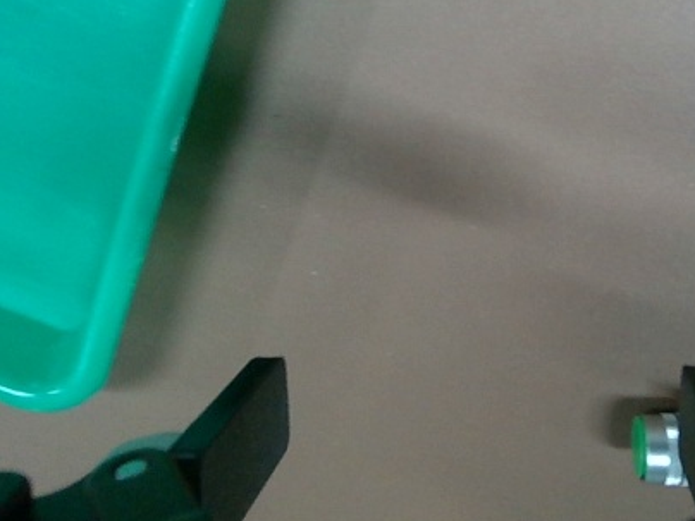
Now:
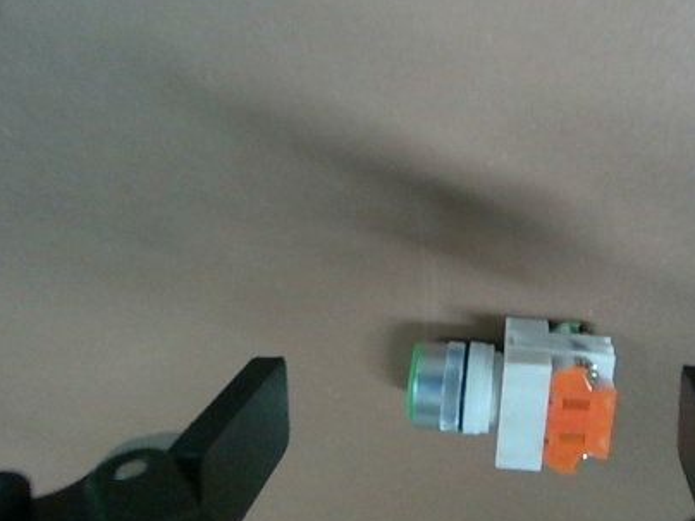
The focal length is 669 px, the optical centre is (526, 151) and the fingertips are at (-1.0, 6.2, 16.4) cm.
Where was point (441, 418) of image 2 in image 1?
[668, 477]
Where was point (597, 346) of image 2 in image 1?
out of view
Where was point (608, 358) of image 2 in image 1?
out of view
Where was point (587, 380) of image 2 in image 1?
out of view
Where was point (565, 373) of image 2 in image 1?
out of view
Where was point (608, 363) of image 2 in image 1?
out of view
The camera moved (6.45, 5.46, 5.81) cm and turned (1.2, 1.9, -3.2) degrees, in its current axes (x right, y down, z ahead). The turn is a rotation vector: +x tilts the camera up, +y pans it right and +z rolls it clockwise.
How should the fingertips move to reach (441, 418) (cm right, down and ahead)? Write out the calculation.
In image 1: (668, 477)
Lens distortion: small
With the camera's turn undone = (668, 477) rotated by (-1.2, -1.9, 3.2) degrees = (628, 499)
Parallax in x = 628 - 441 = 187 px
Pixels from centre = 628 - 526 = 102 px
Depth = (focal length * move right - pixels from centre * move ahead) / parallax = (669 * 6.45 - 102 * 5.81) / 187 = (4315.05 - 592.62) / 187 = 3722.43 / 187 = 19.9 cm
Right of the camera = (x - centre x) * depth / focal length = (441 - 526) * 19.9 / 669 = -2.5 cm
Down from the camera = (y - centre y) * depth / focal length = (418 - 151) * 19.9 / 669 = 7.9 cm
Offset = (right, down, depth) - fingertips = (-2.5, 7.9, 19.9) - (-1.0, 6.2, 16.4) = (-1.5, 1.7, 3.5) cm
Between the fingers? no
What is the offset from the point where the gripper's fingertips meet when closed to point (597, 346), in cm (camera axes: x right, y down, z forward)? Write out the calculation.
In image 1: out of view, so can't triangulate
Depth: about 20.7 cm
Right of the camera = (x - centre x) * depth / focal length = (597 - 526) * 20.7 / 669 = 2.2 cm
Down from the camera = (y - centre y) * depth / focal length = (346 - 151) * 20.7 / 669 = 6.0 cm
Offset = (right, down, depth) - fingertips = (2.2, 6.0, 20.7) - (-1.0, 6.2, 16.4) = (3.2, -0.2, 4.3) cm
Between the fingers? no
